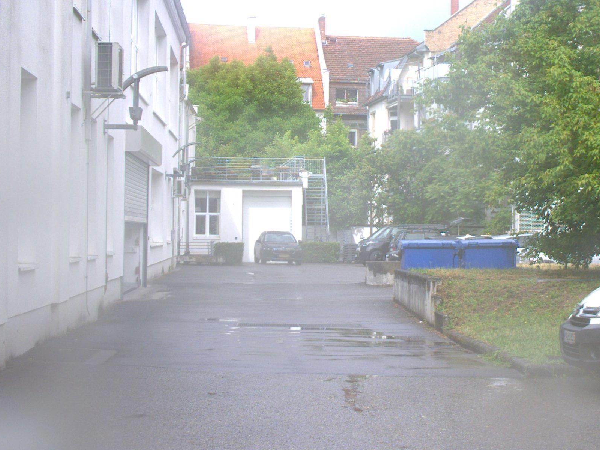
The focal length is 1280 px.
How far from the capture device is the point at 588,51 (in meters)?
21.8

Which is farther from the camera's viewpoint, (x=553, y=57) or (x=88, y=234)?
(x=553, y=57)

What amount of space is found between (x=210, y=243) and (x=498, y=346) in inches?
1879

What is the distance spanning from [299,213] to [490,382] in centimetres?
5135

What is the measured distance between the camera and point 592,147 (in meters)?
19.3

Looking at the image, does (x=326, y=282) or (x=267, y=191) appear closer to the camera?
(x=326, y=282)

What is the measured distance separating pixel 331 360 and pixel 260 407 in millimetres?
4181

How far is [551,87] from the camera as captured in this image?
75.8 ft

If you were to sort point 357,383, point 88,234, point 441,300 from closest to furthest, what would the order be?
point 357,383, point 88,234, point 441,300

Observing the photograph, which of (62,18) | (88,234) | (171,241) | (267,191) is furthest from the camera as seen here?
(267,191)

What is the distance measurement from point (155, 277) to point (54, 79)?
18.3 metres

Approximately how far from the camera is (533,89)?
21.7 metres

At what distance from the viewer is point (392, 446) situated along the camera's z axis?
28.7 ft

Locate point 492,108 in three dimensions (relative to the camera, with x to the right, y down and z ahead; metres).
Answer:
(3.60, -2.17, 24.03)

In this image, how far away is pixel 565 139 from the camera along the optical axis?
19.5 metres

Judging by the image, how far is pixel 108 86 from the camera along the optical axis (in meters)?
19.8

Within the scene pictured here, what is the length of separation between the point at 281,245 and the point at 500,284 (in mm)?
35263

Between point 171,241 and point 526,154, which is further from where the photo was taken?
point 171,241

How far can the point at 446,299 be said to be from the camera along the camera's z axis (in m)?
21.3

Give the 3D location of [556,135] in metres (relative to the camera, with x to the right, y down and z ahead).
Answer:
(3.88, -1.35, 19.39)

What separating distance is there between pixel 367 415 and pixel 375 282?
79.6 feet

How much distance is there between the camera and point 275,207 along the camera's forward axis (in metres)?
64.3

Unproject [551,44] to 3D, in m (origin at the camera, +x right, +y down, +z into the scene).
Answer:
(4.43, -3.16, 22.52)
